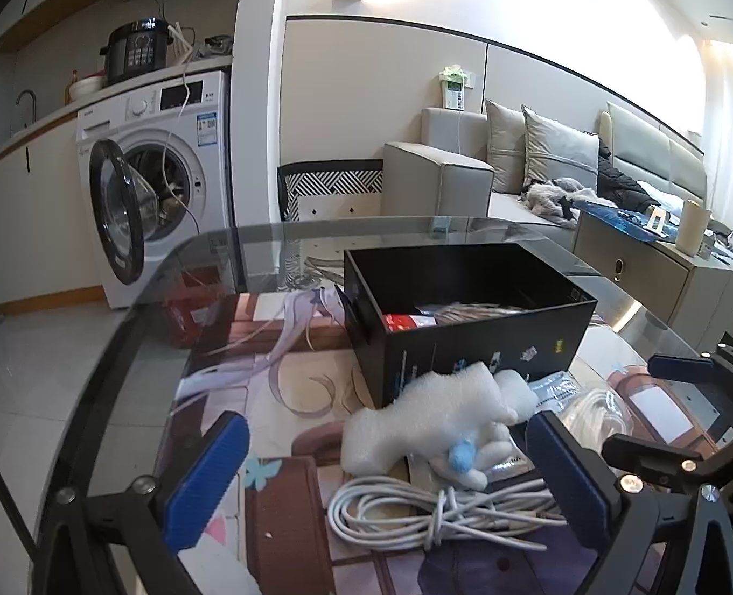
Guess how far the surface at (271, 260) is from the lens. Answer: Roughly 44.5 centimeters
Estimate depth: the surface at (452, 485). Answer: Roughly 14.5 centimeters
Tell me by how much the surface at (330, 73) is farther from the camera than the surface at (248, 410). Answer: Roughly 110.8 centimeters
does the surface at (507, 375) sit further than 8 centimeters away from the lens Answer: Yes
